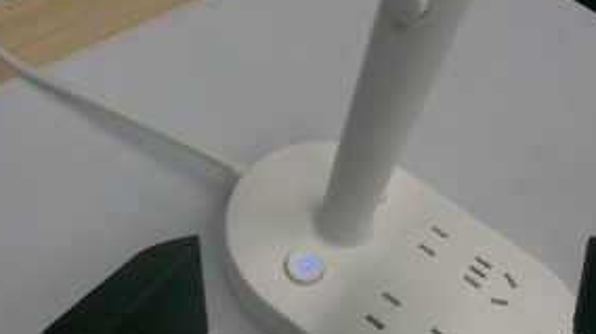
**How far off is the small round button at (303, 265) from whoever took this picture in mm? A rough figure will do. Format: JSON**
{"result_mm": 185}

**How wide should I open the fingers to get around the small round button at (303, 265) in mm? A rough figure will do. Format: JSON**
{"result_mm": 15}

